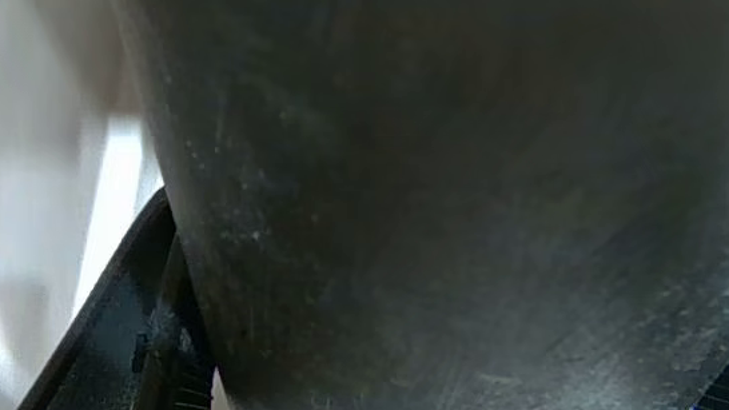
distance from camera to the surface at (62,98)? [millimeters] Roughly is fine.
342
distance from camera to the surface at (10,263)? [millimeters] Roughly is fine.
306
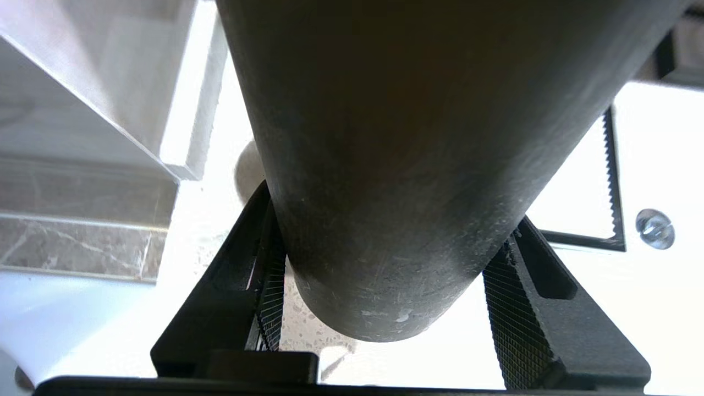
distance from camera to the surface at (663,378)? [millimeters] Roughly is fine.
272
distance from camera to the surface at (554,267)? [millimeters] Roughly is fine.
88
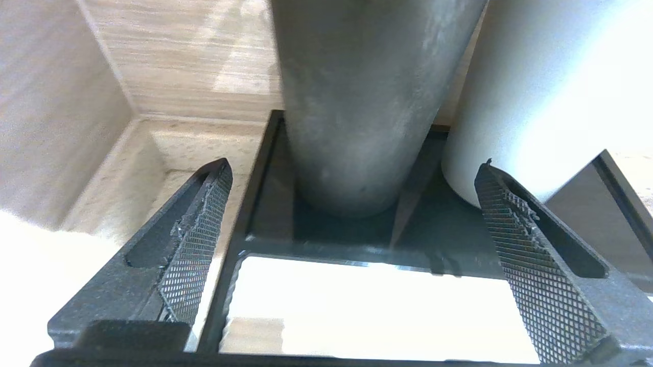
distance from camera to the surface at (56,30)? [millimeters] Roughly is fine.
182
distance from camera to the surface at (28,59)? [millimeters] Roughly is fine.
164
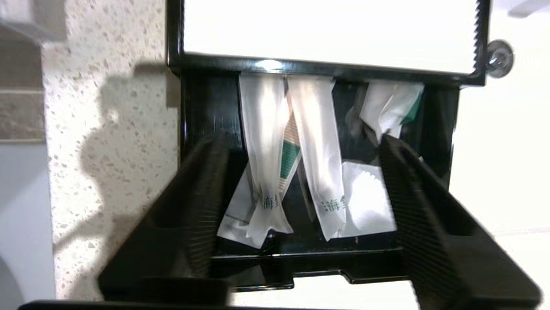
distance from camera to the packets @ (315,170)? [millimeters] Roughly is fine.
224
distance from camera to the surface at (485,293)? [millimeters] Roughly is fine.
64
